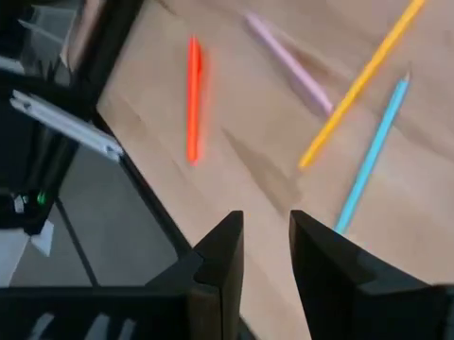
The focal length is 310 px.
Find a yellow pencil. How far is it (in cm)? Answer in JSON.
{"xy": [354, 93], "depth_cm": 24.2}
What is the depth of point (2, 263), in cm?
265.5
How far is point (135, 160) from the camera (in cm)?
40.8
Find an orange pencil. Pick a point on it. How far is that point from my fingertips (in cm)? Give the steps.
Where the fingertips would meet: at (270, 222), depth ≈ 10.9 cm
Orange pencil: at (194, 69), depth ≈ 33.8 cm
Ahead = object depth - fingertip depth = 33.8 - 10.9 = 22.9 cm
Right of the fingertips ≈ -6.2 cm
Down from the fingertips ≈ -13.0 cm
Total distance = √(ahead² + right² + down²) = √(22.9² + (-6.2)² + (-13.0)²) = 27.1 cm
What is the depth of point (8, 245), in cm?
259.3
